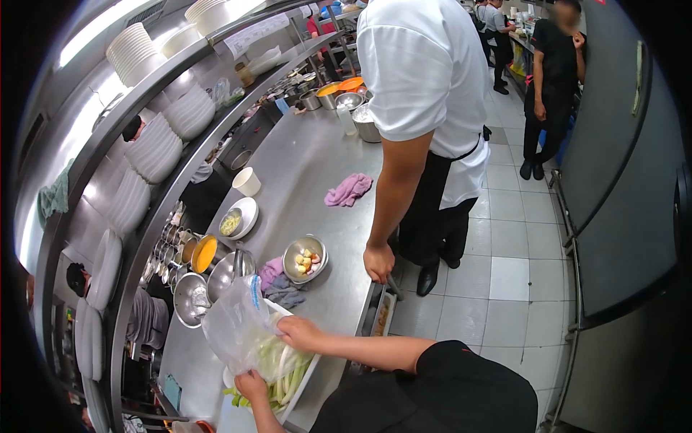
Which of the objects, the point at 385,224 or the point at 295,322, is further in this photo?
the point at 385,224

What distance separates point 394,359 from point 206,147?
2.250 feet

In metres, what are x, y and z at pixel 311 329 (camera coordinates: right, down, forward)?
(-0.102, 0.257, 0.466)

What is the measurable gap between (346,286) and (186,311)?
78.5 cm

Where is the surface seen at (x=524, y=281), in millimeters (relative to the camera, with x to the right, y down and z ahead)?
(1209, 444, 1192)

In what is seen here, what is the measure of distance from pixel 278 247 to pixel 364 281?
1.308 ft

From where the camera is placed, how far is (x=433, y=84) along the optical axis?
0.906 feet

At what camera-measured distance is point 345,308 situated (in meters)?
0.635

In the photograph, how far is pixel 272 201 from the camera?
1038 mm

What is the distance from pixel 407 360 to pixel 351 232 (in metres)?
0.484

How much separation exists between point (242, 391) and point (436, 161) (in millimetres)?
792

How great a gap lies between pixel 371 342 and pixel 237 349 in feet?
1.029

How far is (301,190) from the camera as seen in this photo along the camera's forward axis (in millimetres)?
1025

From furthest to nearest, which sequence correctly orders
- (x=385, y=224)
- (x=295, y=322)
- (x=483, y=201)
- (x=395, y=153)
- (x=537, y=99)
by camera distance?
1. (x=483, y=201)
2. (x=537, y=99)
3. (x=385, y=224)
4. (x=295, y=322)
5. (x=395, y=153)

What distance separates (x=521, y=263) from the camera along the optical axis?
1.281 metres

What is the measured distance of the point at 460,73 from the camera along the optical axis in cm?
28.9

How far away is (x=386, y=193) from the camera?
49.7 cm

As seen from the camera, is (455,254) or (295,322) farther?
(455,254)

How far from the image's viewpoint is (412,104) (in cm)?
31.3

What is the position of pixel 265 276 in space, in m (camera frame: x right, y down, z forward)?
(-0.333, 0.215, 0.760)

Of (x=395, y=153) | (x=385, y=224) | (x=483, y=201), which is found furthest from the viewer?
(x=483, y=201)

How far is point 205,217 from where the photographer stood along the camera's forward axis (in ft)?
6.301
